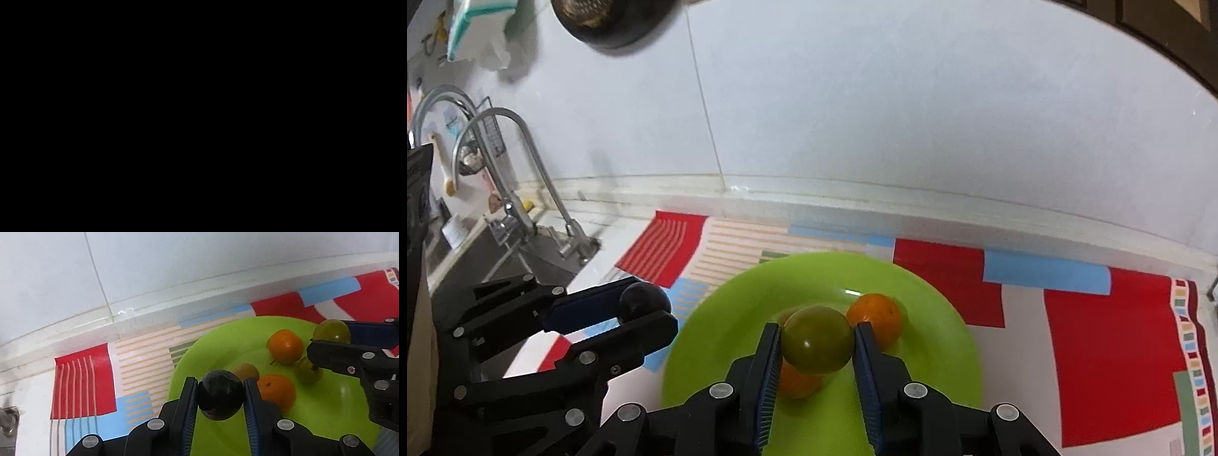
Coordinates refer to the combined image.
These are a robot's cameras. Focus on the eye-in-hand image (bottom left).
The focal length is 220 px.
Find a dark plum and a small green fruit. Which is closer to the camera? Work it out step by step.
Dark plum: pixel (221, 398), depth ≈ 10.4 cm
Small green fruit: pixel (308, 371), depth ≈ 20.7 cm
Comparison: 10.4 < 20.7
Answer: dark plum
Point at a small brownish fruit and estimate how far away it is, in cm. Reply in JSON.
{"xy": [247, 370], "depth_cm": 21.0}
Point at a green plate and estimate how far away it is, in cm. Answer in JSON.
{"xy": [330, 424], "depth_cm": 17.7}
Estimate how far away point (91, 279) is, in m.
0.226
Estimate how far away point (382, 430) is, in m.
0.163
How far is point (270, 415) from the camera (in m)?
0.088
